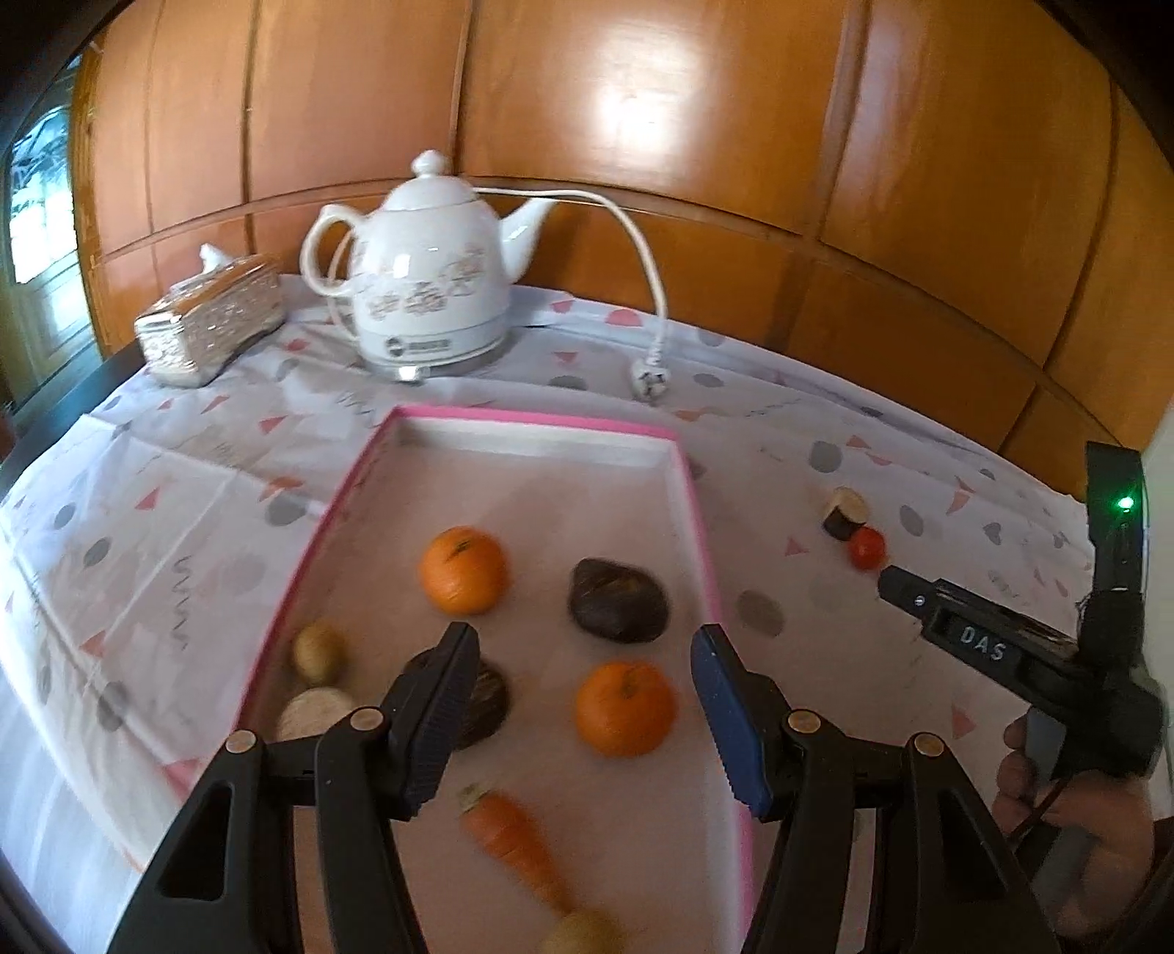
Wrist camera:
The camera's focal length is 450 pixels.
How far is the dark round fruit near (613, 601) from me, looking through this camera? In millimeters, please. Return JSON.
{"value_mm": 187}
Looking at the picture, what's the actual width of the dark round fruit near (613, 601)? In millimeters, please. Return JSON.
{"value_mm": 45}
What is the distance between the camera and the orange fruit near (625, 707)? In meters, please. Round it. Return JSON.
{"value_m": 0.15}
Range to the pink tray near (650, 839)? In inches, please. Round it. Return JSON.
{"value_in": 5}
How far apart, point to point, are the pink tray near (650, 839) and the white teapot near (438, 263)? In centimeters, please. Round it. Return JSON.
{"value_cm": 38}
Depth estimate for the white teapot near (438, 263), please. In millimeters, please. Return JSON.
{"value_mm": 300}
